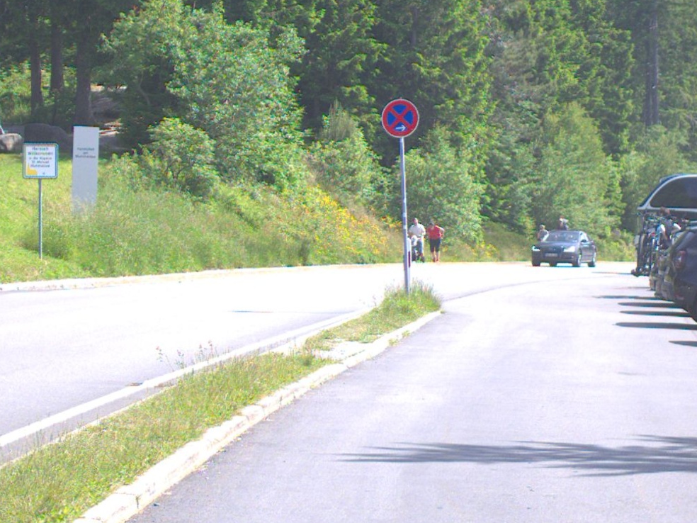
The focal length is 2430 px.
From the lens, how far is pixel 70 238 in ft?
193

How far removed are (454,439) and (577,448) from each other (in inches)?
35.1

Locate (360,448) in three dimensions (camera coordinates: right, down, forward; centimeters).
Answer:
(8, 120, 1582)

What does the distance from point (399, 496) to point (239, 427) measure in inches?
122

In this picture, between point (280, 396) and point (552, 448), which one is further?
point (280, 396)

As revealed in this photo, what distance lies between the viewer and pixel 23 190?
218ft

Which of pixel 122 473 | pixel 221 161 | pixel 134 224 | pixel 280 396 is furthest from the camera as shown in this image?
pixel 221 161

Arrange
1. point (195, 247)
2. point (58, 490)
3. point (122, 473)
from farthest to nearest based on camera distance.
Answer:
point (195, 247), point (122, 473), point (58, 490)

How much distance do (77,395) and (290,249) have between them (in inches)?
2191

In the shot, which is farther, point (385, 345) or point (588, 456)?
point (385, 345)

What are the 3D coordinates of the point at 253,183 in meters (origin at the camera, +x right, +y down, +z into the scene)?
(-3.14, -2.54, 79.88)

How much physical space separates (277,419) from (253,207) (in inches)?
2346

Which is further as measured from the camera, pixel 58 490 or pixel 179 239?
pixel 179 239

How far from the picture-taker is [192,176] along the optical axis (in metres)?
76.1

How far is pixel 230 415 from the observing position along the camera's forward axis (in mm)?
16369

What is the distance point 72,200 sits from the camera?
6841cm

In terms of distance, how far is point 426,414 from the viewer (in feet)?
62.9

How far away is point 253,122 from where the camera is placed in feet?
261

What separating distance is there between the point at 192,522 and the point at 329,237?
68.0 meters

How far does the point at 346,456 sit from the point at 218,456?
1.22 m

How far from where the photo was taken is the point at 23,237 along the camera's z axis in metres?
58.5

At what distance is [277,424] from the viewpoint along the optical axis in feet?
56.8

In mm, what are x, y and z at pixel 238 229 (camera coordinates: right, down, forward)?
(-3321, -940, 72980)
